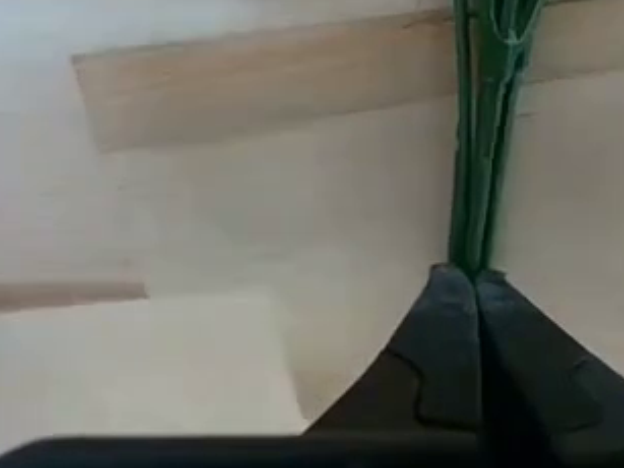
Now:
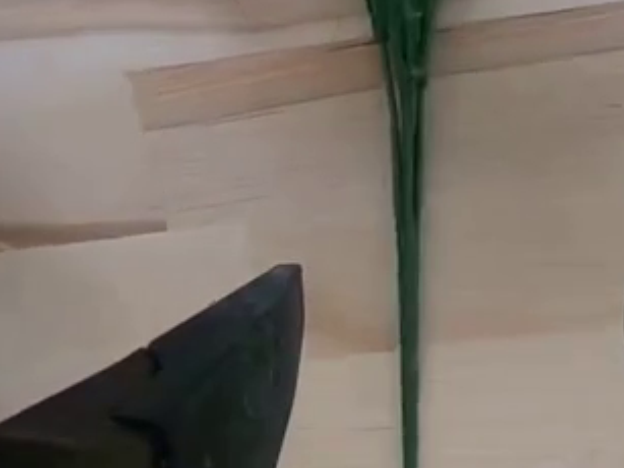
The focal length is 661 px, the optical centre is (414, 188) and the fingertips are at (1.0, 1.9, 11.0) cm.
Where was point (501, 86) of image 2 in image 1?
out of view
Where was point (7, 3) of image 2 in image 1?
out of view
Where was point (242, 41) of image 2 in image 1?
[261, 6]
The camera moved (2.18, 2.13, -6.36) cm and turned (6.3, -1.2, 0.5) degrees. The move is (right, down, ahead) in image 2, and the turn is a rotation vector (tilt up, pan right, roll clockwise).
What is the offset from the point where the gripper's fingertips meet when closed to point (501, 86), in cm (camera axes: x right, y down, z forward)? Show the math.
Match in image 1: out of view, so can't triangulate
Depth ≈ 16.8 cm
Right of the camera = (x − centre x) × depth / focal length = (501 − 414) × 16.8 / 661 = 2.2 cm
Down from the camera = (y − centre y) × depth / focal length = (86 − 188) × 16.8 / 661 = -2.6 cm
Offset = (right, down, depth) − fingertips = (2.2, -2.6, 16.8) − (1.0, 1.9, 11.0) = (1.2, -4.5, 5.8) cm
Is that point where the fingertips would close? no
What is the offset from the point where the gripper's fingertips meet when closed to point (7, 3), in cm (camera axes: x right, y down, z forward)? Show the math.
Match in image 1: out of view, so can't triangulate
Depth ≈ 16.5 cm
Right of the camera ≈ -10.3 cm
Down from the camera ≈ -4.7 cm
Offset = (right, down, depth) − fingertips = (-10.3, -4.7, 16.5) − (1.0, 1.9, 11.0) = (-11.3, -6.6, 5.5) cm
Is that point where the fingertips would close? no
